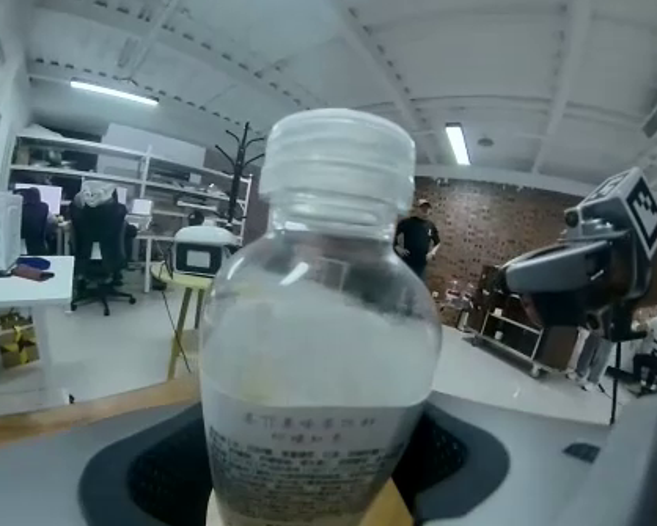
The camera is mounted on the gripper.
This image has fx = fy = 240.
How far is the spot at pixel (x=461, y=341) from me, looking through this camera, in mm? Close to 3072 mm.
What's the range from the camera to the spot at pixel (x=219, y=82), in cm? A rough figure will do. It's about 260 cm away.
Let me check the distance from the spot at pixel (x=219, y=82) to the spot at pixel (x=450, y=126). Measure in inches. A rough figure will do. I get 118 in.
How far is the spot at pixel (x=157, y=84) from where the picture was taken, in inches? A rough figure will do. Roughly 96 in from the viewpoint.
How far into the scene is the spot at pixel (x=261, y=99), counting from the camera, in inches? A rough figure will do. That's 121 in.
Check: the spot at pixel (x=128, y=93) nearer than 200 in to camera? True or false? true
